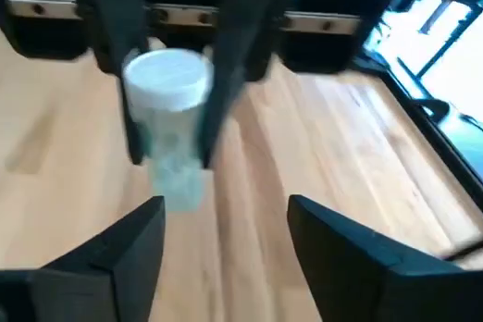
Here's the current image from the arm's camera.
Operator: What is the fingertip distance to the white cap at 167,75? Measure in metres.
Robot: 0.053
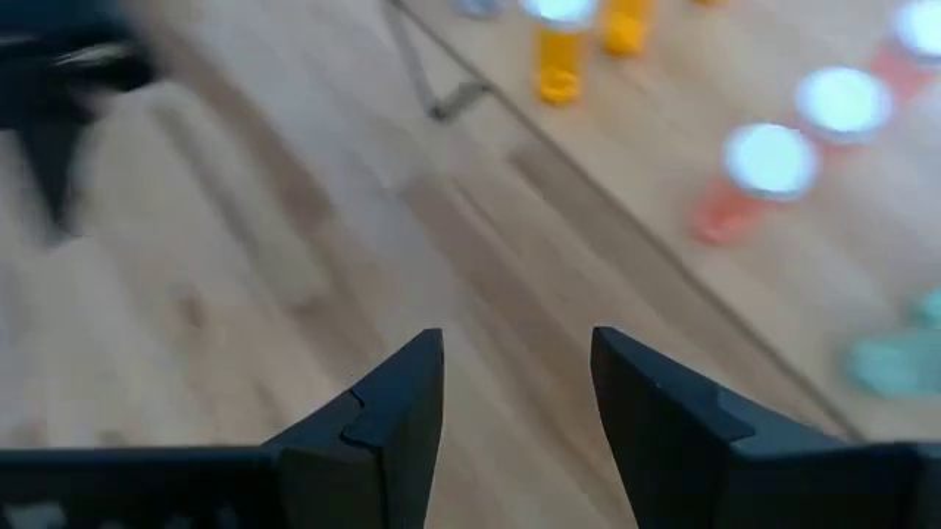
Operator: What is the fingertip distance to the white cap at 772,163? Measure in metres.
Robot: 0.187
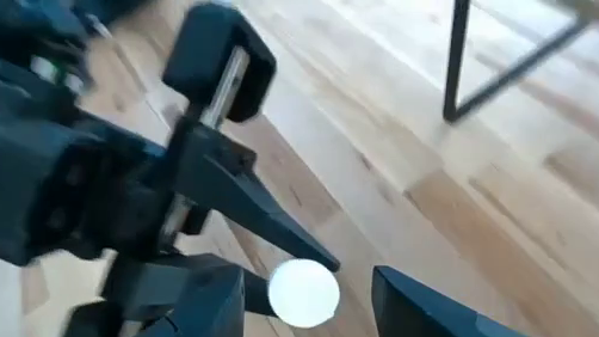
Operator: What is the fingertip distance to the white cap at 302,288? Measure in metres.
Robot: 0.035
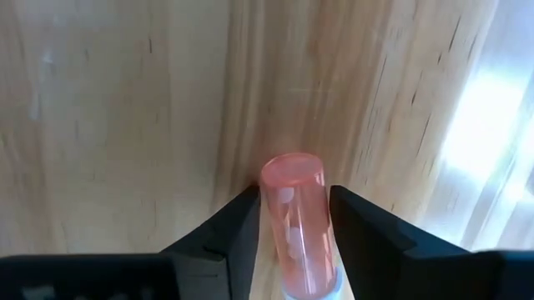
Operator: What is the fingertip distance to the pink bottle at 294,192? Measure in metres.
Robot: 0.017
